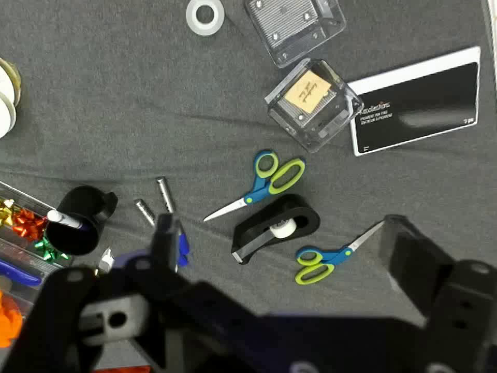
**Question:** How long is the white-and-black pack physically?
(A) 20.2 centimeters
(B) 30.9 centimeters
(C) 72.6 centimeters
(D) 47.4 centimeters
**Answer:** (A) 20.2 centimeters

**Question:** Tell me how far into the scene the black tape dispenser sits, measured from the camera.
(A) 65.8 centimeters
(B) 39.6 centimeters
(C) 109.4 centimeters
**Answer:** (A) 65.8 centimeters

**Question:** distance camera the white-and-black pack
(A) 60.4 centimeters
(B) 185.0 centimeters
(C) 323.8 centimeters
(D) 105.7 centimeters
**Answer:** (A) 60.4 centimeters

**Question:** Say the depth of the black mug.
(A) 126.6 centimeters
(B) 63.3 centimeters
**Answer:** (B) 63.3 centimeters

